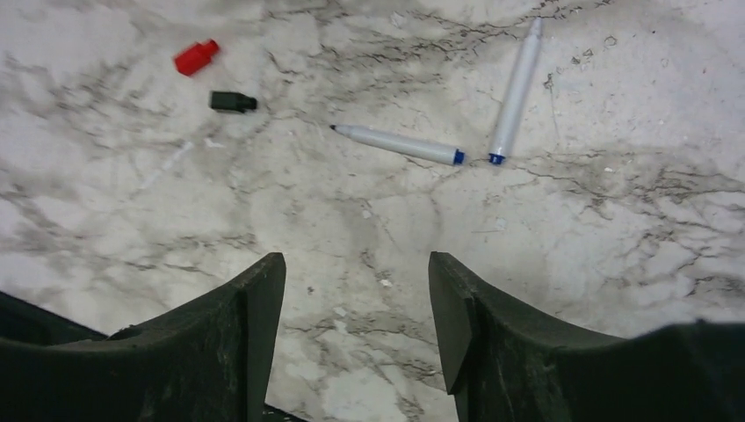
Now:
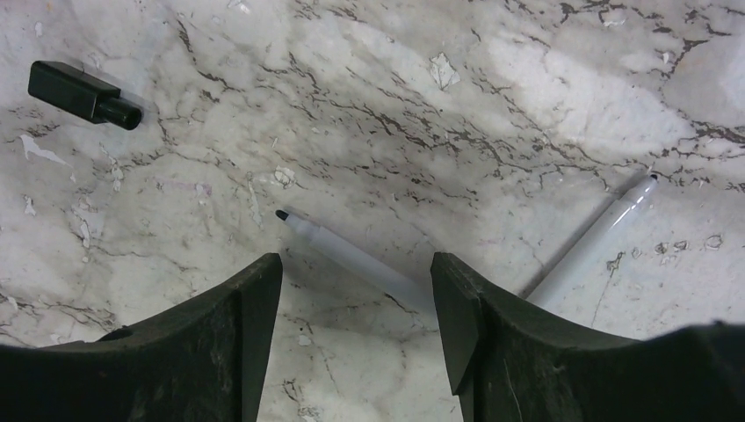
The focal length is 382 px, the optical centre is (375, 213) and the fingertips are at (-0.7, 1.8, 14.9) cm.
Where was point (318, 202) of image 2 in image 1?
[353, 116]
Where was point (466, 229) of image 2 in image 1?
[442, 98]
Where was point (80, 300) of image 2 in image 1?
[234, 231]
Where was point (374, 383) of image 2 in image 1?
[421, 234]
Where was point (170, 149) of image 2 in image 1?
[273, 117]
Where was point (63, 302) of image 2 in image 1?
[226, 236]
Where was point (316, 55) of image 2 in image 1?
[334, 40]
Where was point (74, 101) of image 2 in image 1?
[227, 102]
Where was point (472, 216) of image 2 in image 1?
[442, 89]
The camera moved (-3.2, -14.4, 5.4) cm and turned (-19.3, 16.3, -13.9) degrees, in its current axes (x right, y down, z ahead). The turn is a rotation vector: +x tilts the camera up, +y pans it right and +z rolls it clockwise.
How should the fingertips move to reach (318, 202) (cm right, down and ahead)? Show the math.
In image 1: (353, 116)
Lens distortion: small
Without the rotation = (353, 116) rotated by (19.3, -16.3, 13.9) degrees = (274, -69)
Parallax in y = -69 - 202 = -271 px
Pixels from centre = -69 - 213 = -282 px
Depth = (focal length * move down - pixels from centre * move ahead) / parallax = (382 * (-14.4) - (-282) * 5.4) / (-271) = (-5500.8 - (-1522.8)) / (-271) = -3978 / (-271) = 14.7 cm
Right of the camera = (x - centre x) * depth / focal length = (318 - 375) * 14.7 / 382 = -2.2 cm
Down from the camera = (y - centre y) * depth / focal length = (202 - 213) * 14.7 / 382 = -0.4 cm
Offset = (right, down, depth) - fingertips = (-2.2, -0.4, 14.7) - (-0.7, 1.8, 14.9) = (-1.5, -2.2, -0.2) cm
Would closing now pinch that exact spot? no
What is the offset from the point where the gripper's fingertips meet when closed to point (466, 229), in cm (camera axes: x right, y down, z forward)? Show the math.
In image 1: (442, 98)
Lens distortion: small
Without the rotation = (442, 98) rotated by (19.3, -16.3, 13.9) degrees = (382, -50)
Parallax in y = -50 - 229 = -279 px
Pixels from centre = -50 - 213 = -263 px
Depth = (focal length * move down - pixels from centre * move ahead) / parallax = (382 * (-14.4) - (-263) * 5.4) / (-279) = (-5500.8 - (-1420.2)) / (-279) = -4080.6 / (-279) = 14.6 cm
Right of the camera = (x - centre x) * depth / focal length = (466 - 375) * 14.6 / 382 = 3.5 cm
Down from the camera = (y - centre y) * depth / focal length = (229 - 213) * 14.6 / 382 = 0.6 cm
Offset = (right, down, depth) - fingertips = (3.5, 0.6, 14.6) - (-0.7, 1.8, 14.9) = (4.2, -1.2, -0.3) cm
Would closing now pinch that exact spot? maybe
